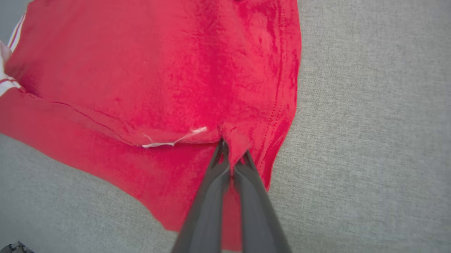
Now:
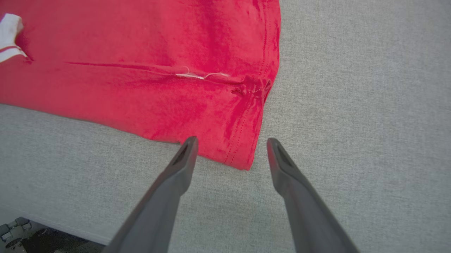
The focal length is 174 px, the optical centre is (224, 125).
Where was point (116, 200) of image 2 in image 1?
out of view
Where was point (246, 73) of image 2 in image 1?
[251, 119]
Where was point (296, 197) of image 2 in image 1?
on the gripper
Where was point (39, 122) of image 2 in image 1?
[40, 158]
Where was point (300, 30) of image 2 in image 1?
[328, 60]
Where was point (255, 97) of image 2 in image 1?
[261, 155]
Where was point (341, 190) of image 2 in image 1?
out of view
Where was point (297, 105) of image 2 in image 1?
[320, 164]
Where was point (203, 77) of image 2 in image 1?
moved
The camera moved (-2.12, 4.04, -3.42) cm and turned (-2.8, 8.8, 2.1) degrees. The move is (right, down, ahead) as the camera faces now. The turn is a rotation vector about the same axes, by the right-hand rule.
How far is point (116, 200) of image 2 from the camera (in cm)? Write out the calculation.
In image 1: out of view, so can't triangulate
Depth ≈ 17.0 cm
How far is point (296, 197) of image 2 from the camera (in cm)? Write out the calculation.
In image 1: it moves with the camera, so can't triangulate
Depth ≈ 7.0 cm
